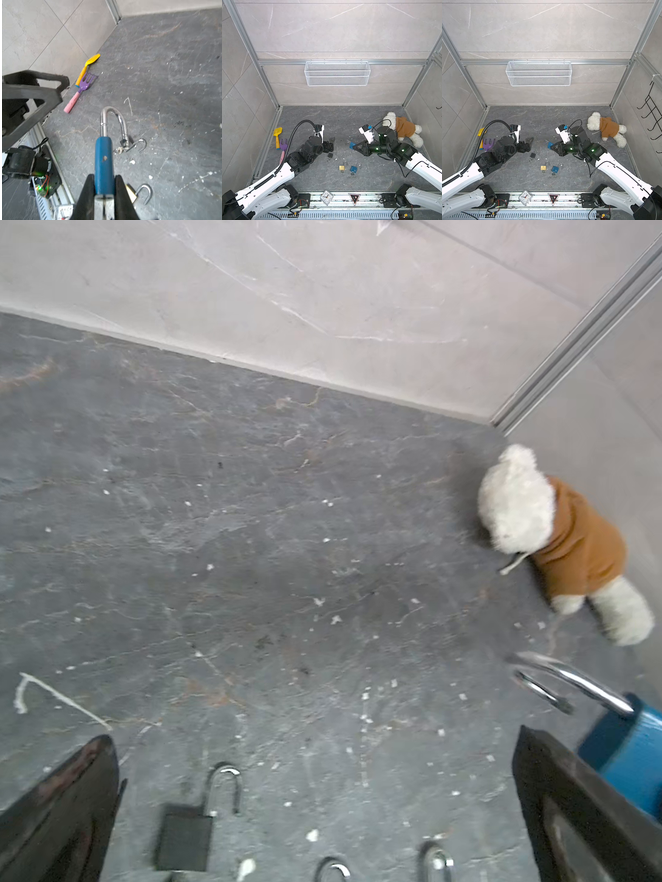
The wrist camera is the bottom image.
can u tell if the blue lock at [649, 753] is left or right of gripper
right
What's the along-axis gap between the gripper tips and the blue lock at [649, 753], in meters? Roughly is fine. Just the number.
0.03
